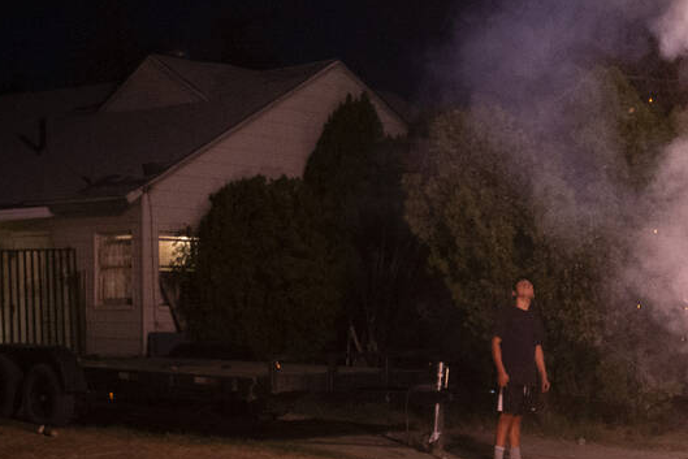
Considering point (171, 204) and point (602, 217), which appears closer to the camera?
point (602, 217)

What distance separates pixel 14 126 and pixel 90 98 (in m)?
1.69

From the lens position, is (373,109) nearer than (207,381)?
No

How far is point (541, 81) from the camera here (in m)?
16.0

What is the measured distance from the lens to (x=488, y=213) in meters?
16.0

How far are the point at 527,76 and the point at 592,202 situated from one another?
1.97 meters

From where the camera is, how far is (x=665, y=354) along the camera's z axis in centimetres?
1496

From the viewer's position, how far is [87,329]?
21.7m

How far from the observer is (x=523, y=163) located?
52.5ft

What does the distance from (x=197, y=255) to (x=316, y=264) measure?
74.8 inches

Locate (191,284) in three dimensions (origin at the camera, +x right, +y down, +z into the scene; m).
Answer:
(-2.39, 0.88, 20.24)

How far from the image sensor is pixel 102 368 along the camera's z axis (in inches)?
653

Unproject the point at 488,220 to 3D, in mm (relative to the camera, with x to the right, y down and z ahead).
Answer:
(1845, -118, 15998)

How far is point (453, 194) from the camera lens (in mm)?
16299

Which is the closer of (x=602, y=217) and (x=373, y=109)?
(x=602, y=217)

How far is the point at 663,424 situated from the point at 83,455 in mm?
7763

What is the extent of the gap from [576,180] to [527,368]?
3.86m

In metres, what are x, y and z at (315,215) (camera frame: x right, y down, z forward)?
(-0.45, -0.22, 20.49)

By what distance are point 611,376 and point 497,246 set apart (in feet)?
7.17

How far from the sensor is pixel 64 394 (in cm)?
1615

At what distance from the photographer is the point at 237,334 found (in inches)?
778
